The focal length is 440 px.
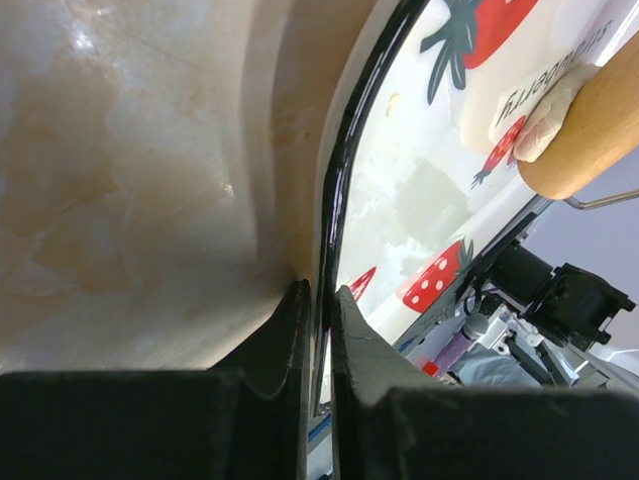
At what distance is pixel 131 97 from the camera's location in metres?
0.06

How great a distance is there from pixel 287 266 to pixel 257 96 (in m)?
0.06

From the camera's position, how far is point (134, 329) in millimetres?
95

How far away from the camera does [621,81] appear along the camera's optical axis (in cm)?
19.9

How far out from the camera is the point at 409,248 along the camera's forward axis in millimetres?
219

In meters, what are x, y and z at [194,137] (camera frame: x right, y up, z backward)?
(-0.021, 0.017, -0.073)

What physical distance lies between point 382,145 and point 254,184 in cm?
4.7

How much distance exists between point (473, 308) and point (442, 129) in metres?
0.52

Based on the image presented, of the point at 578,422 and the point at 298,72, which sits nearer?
the point at 578,422

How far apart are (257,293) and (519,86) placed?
14.3cm

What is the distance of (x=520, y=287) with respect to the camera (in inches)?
21.20

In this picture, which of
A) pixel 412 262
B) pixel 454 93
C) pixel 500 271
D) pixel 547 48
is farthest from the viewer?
pixel 500 271

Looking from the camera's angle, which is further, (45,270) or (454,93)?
(454,93)

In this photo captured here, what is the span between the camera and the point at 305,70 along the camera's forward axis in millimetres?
83

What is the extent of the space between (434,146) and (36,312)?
0.431 feet

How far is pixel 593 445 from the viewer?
0.03m

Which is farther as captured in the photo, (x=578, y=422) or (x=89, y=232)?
(x=89, y=232)

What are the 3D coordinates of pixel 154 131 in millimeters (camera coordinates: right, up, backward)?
(-25, 17, -67)

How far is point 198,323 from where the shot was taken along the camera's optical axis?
0.11 m

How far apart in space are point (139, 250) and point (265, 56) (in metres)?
0.04

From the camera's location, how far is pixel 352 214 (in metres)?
0.14

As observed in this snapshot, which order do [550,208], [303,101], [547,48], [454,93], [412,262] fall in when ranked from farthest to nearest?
[550,208]
[412,262]
[547,48]
[454,93]
[303,101]

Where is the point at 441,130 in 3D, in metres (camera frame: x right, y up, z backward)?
(0.043, 0.038, -0.152)
